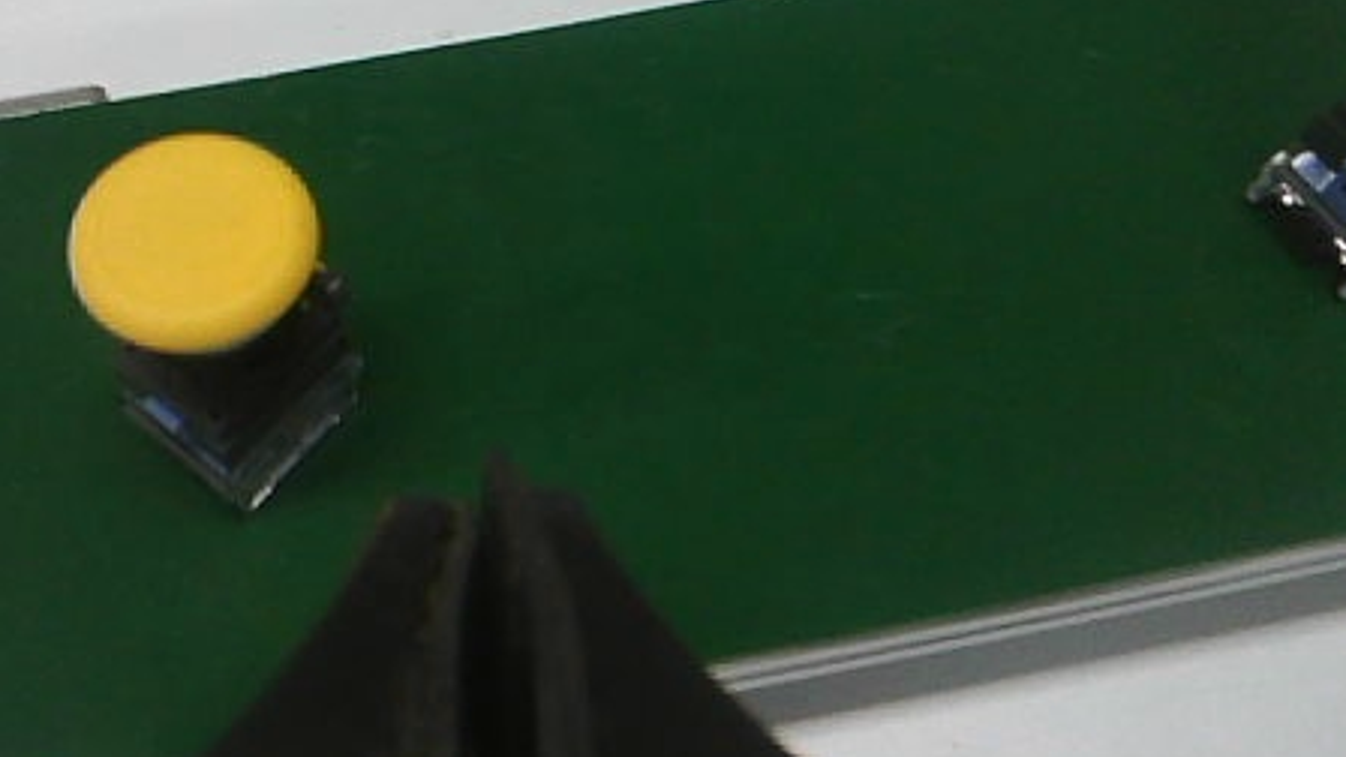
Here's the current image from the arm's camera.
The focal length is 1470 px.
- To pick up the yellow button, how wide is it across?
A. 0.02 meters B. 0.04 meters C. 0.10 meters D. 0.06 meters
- B
